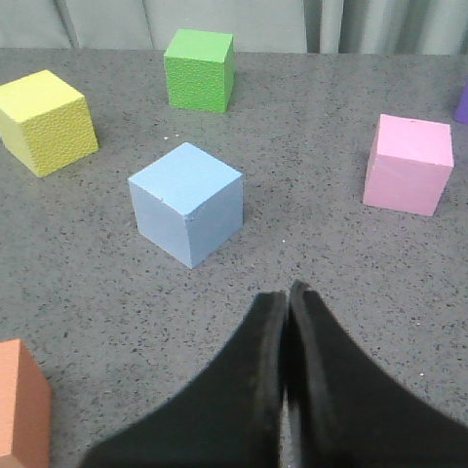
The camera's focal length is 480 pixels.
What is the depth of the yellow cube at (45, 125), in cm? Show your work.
Physical size ≈ 8.5 cm
Edge pixels: (25, 76), (63, 166)
Size in pixels = √((63 - 25)² + (166 - 76)²) = 98 px
Depth = focal length × physical size / size in pixels = 480 × 8.5 / 98 = 41.6 cm
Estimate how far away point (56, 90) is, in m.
0.421
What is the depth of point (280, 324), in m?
0.103
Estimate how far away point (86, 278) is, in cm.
35.7
